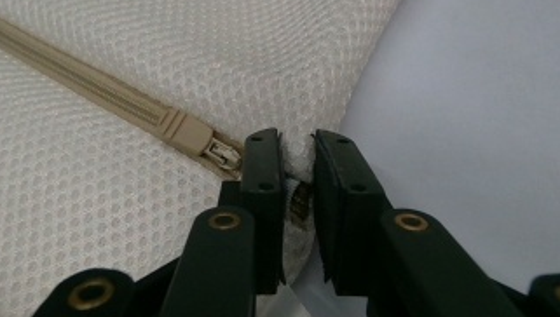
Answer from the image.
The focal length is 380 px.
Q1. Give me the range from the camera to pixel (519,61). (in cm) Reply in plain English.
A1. The camera is separated from pixel (519,61) by 14.8 cm.

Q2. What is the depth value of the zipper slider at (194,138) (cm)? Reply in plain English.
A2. From the lens, the zipper slider at (194,138) is about 11.4 cm away.

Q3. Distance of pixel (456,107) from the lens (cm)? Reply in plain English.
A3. Pixel (456,107) appears at a camera distance of 14.4 cm.

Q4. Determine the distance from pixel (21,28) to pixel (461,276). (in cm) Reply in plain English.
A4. The estimated distance from pixel (461,276) to pixel (21,28) is 19.4 cm.

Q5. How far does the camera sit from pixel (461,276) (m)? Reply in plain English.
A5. Pixel (461,276) appears at a camera distance of 0.057 m.

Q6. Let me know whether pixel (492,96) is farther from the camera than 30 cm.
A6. no

